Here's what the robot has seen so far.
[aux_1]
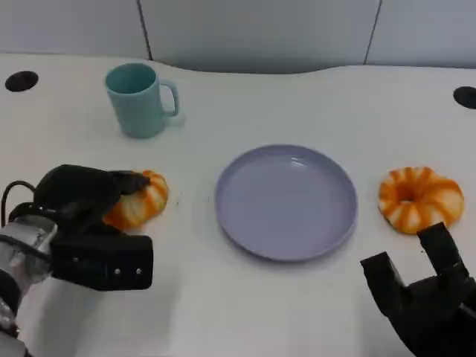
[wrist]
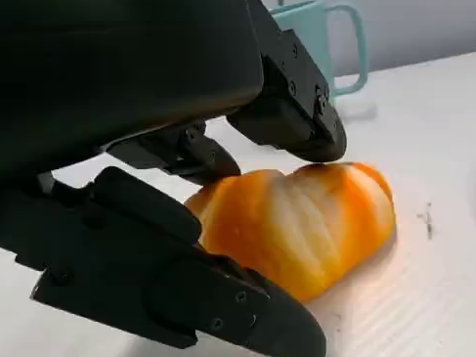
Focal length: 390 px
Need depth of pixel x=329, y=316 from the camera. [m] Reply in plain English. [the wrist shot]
0.153 meters.
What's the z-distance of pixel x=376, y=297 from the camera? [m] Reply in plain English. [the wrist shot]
Somewhere near 0.153 meters.
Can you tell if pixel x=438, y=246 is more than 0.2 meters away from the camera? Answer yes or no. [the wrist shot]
no
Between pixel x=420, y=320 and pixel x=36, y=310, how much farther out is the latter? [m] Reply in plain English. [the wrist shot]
Pixel x=36, y=310 sits 0.083 meters further back.
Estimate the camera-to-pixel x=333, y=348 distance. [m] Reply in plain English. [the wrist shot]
0.139 meters or so.
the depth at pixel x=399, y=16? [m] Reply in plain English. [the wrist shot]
It's 0.416 meters away.
